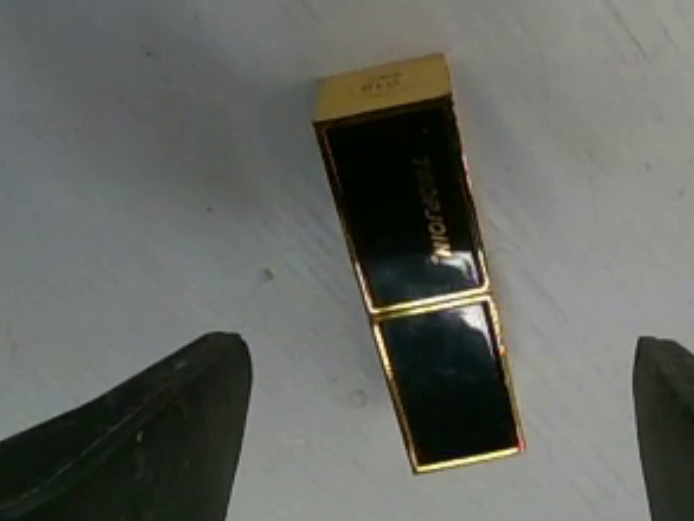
Work out which of pixel [429, 131] and pixel [280, 188] is closer to the camera. -> Pixel [429, 131].
Estimate the distance from the camera to pixel [335, 22]. [millimetres] No need to be exact. Spell it out. -> One hundred sixty-two millimetres.
Tell me how far into the scene pixel [583, 195] sits, measured from the camera. [millimetres] No need to be exact. Spell it out. -> One hundred seventy-five millimetres.
What's the distance to the black-and-gold lipstick @ [420, 259] from the camera position? [millimetres] No need to be exact. Spell it out. -> One hundred fifty-seven millimetres.
what depth is pixel [593, 365] at
[millimetres] No need to be exact. Spell it out. -> One hundred ninety-four millimetres.
